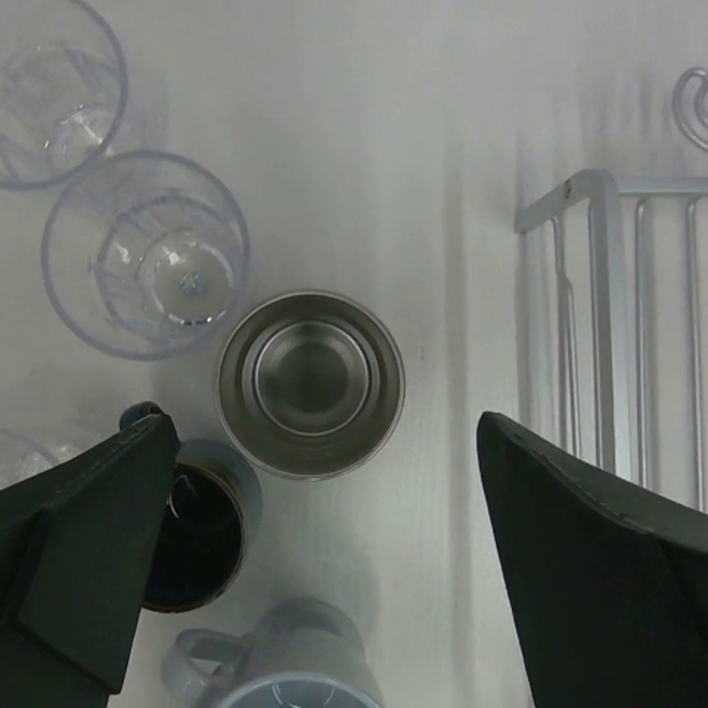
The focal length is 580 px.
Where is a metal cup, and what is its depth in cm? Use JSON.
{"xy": [310, 369], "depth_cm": 31.2}
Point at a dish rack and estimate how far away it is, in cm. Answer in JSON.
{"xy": [652, 288], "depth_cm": 31.6}
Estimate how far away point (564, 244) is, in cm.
31.6
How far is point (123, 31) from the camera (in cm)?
31.8
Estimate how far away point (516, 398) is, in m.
0.315
